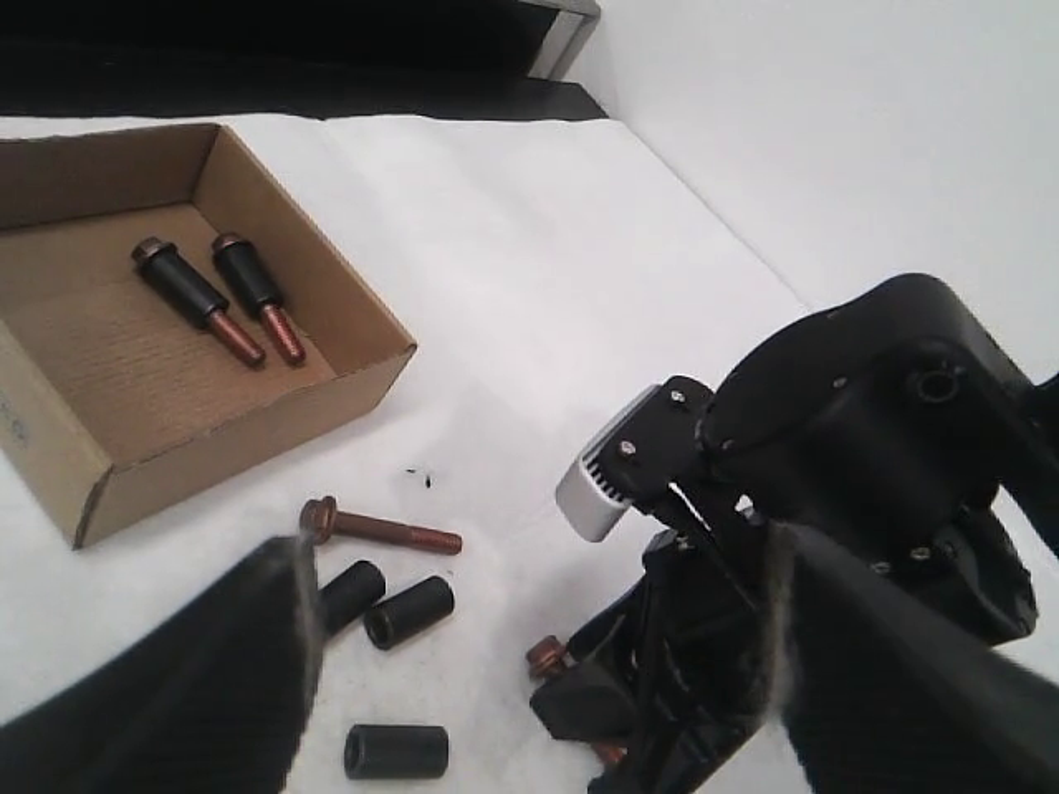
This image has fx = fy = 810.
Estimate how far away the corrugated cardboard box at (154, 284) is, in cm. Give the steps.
Physical size ≈ 15.6 cm
Edges: (83, 136), (244, 470)
Size in pixels = √((244 - 83)² + (470 - 136)²) = 371 px
Distance = focal length × physical size / size in pixels = 810 × 15.6 / 371 = 34.1 cm
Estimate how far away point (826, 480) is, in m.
0.197
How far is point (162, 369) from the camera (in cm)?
34.9
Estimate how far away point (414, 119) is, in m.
0.599
